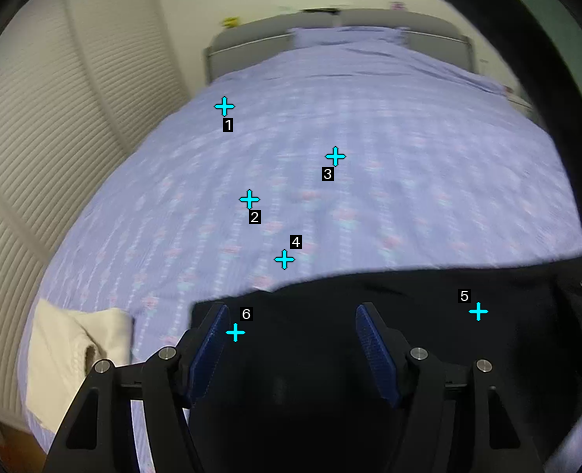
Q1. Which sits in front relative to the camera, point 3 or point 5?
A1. It's point 5.

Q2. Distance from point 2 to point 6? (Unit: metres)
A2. It comes to 0.209m.

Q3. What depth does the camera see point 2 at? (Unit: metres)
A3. The camera is 0.363m from point 2.

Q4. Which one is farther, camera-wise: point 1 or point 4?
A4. Point 1 is deeper.

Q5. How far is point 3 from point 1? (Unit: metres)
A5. Approximately 0.575m.

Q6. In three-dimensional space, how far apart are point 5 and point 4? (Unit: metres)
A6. It's about 0.226m.

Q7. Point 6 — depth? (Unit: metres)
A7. About 0.218m.

